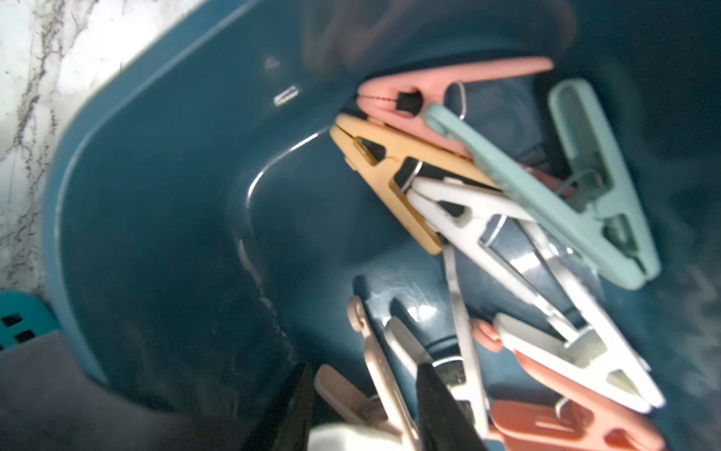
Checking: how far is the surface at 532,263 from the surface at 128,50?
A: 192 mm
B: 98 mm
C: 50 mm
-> A
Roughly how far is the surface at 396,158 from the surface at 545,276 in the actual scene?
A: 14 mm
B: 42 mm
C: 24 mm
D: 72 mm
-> D
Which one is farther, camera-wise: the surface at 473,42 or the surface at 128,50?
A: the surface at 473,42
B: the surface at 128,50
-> B
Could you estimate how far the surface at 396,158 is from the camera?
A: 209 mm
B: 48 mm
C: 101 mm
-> C
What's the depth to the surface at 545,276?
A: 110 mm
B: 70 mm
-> A
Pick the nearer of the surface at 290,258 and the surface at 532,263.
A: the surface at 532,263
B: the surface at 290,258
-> A
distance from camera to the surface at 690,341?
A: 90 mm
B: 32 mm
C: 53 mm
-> A
